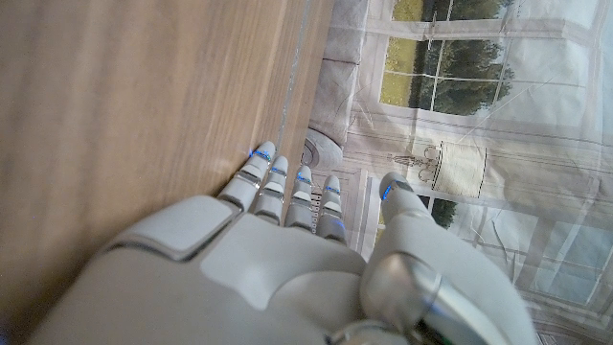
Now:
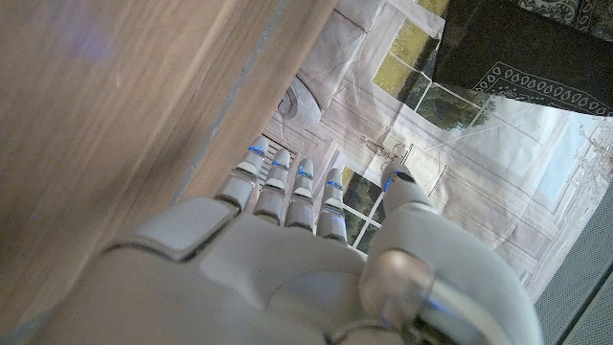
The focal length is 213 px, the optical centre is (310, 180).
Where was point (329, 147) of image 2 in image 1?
[360, 177]
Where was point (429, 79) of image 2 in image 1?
[433, 76]
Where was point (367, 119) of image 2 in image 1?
[387, 137]
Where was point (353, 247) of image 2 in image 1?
hidden
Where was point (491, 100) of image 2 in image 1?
[506, 68]
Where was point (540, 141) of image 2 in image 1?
[581, 84]
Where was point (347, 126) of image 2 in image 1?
[370, 151]
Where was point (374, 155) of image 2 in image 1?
[408, 167]
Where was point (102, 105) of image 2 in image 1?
hidden
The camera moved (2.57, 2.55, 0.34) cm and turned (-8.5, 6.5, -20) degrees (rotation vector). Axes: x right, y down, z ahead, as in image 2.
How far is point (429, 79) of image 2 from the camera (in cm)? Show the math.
In image 1: (433, 76)
Lens distortion: small, but non-square pixels can throw off triangulation
Depth ≈ 51.1 cm
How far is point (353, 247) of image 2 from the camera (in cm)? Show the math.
In image 1: hidden, so can't triangulate
Depth ≈ 58.1 cm
